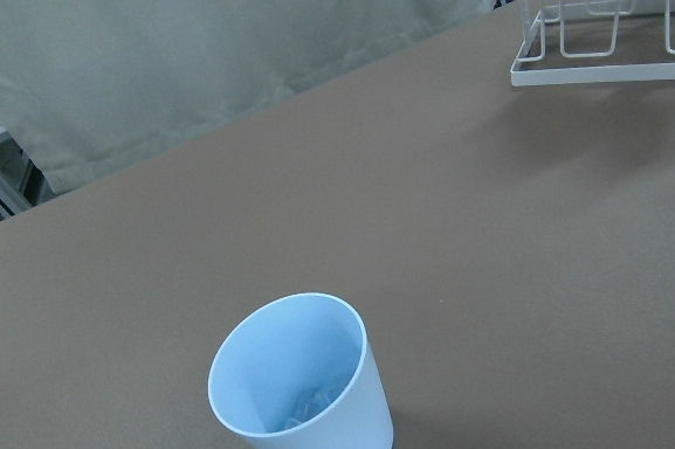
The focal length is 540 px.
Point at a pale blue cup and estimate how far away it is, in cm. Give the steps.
Position in the image: (295, 386)
Edges: (235, 329), (393, 441)
Apparent size = sqrt((393 - 235)^2 + (441 - 329)^2) = 194 px
True size ≈ 10.2 cm
Depth = focal length * true size / apparent size = 540 * 10.2 / 194 = 28.4 cm
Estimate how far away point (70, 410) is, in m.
0.384
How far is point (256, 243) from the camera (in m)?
0.457
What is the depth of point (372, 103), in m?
0.567
